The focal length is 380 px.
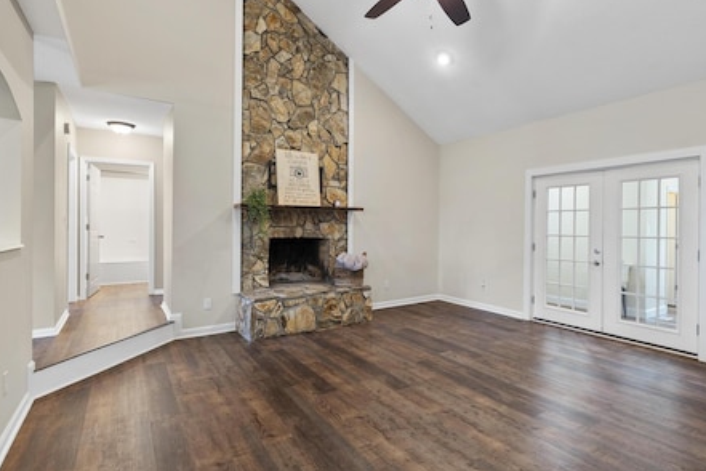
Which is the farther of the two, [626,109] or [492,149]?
[492,149]

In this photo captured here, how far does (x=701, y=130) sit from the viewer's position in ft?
11.6

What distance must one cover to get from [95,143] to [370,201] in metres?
3.98

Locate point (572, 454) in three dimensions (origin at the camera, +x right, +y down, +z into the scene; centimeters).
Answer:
(127, 126, 215)

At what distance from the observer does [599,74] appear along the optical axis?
3.95 metres

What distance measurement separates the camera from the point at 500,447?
7.28 ft

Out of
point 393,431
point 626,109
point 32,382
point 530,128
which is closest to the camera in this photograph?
point 393,431

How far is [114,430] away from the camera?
2.46 m

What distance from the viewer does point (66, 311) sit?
173 inches

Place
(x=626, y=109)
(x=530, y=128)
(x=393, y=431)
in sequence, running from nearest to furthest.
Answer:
(x=393, y=431), (x=626, y=109), (x=530, y=128)

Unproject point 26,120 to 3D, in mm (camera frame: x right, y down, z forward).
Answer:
(-2256, -801, 2703)

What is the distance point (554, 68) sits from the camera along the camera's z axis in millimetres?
4126

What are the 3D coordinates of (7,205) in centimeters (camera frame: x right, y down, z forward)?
(-230, -20, 261)

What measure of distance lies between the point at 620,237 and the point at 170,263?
516cm

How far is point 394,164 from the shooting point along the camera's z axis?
6029 millimetres

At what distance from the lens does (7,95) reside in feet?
7.96

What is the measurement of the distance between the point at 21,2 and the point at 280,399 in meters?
3.18

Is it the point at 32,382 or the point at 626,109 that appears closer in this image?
the point at 32,382

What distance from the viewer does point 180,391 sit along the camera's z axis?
9.86ft

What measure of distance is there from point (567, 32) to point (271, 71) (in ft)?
11.3

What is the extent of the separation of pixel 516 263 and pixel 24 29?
5.57m

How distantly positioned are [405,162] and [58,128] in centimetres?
445

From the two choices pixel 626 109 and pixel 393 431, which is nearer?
pixel 393 431
